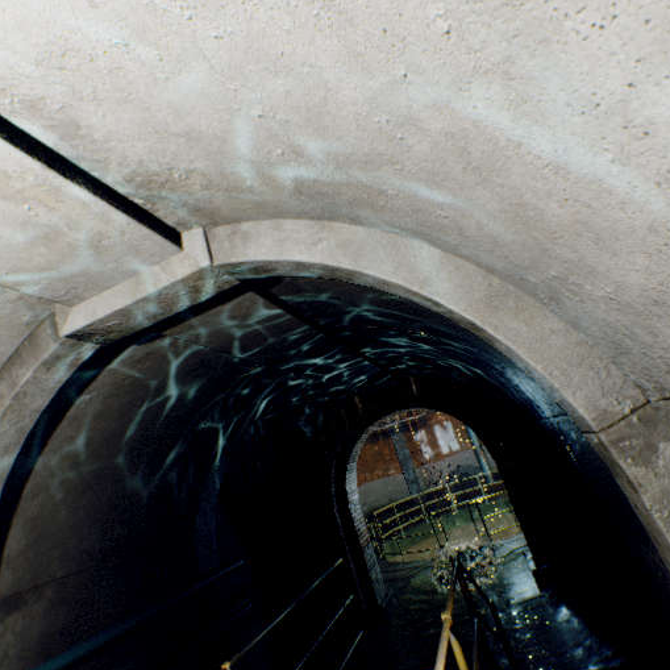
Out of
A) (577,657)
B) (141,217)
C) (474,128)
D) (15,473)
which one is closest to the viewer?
(474,128)

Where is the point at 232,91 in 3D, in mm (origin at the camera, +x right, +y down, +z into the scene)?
(-316, -749, 1385)

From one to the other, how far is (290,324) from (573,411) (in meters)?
2.62

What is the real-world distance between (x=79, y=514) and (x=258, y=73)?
3.99 metres

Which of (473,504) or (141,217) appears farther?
(473,504)

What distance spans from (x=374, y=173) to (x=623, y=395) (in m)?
1.28

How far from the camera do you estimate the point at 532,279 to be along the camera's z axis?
1.61 m

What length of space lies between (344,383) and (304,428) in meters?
2.06

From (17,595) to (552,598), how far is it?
7.60m

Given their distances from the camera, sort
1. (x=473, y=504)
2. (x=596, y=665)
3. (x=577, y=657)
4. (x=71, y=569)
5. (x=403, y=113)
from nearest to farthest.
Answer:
(x=403, y=113) < (x=71, y=569) < (x=596, y=665) < (x=577, y=657) < (x=473, y=504)

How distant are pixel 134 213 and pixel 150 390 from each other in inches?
90.5

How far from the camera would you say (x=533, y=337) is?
1.75 meters

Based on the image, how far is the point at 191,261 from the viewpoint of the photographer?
2375mm

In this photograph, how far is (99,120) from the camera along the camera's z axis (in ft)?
5.33

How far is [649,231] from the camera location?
0.91 metres

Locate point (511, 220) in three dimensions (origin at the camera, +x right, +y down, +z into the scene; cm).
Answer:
(55, -35, 133)

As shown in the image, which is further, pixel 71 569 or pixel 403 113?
pixel 71 569

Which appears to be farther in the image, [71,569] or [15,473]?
[71,569]

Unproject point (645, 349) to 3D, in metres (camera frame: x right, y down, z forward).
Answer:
(0.99, 0.05, 1.32)

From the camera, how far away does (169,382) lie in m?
4.10

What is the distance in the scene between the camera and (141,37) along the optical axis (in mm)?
1254

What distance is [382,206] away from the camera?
1.80 metres

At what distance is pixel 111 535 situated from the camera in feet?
13.3
